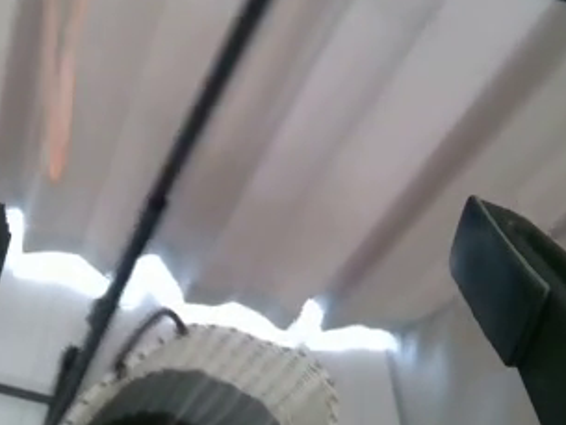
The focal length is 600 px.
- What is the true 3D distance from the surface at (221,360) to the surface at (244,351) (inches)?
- about 1.8 inches
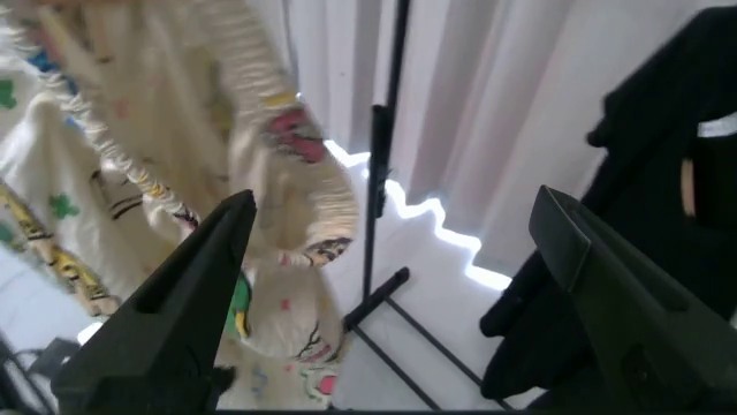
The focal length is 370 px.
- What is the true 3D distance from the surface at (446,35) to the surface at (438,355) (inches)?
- about 35.4 inches
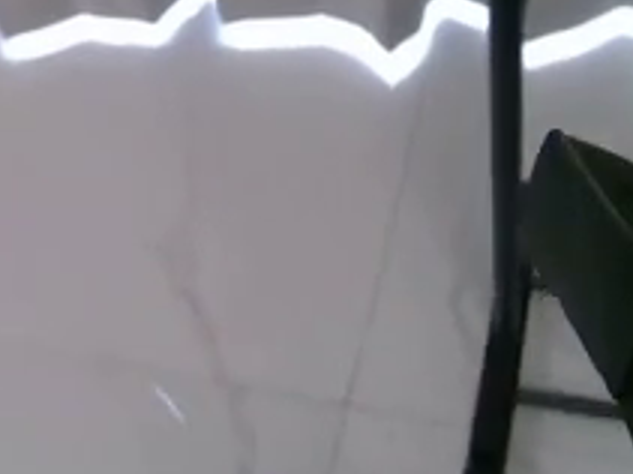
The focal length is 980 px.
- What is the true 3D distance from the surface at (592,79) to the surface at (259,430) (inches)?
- about 23.4 inches
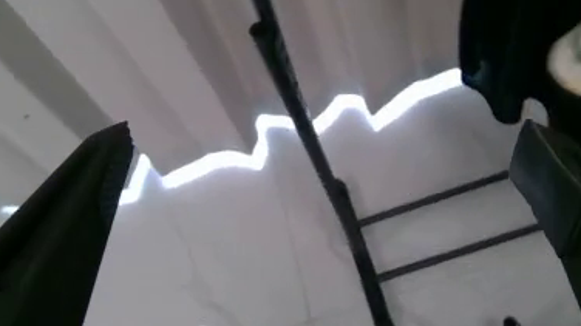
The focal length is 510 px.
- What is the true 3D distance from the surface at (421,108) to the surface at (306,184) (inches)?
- about 14.1 inches
